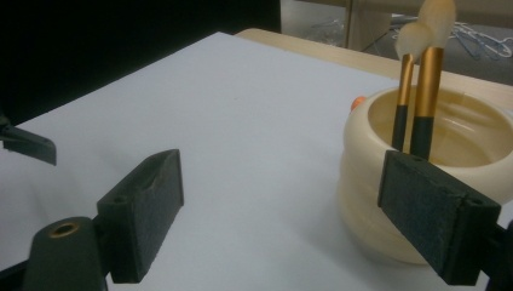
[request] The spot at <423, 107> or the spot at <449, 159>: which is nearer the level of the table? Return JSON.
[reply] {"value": "spot at <449, 159>"}
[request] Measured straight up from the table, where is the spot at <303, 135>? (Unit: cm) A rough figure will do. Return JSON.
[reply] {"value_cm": 0}
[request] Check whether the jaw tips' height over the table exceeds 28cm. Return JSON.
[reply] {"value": false}
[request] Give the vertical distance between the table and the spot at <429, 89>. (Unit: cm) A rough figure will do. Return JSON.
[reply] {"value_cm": 11}
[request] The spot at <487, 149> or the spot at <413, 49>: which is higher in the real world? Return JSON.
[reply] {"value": "spot at <413, 49>"}
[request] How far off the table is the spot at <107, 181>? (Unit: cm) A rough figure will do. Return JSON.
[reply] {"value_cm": 0}
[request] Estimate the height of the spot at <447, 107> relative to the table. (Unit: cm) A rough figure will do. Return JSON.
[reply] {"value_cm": 9}
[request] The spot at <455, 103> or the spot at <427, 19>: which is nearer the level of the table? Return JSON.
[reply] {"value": "spot at <455, 103>"}
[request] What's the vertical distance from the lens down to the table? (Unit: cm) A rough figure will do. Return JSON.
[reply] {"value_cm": 21}
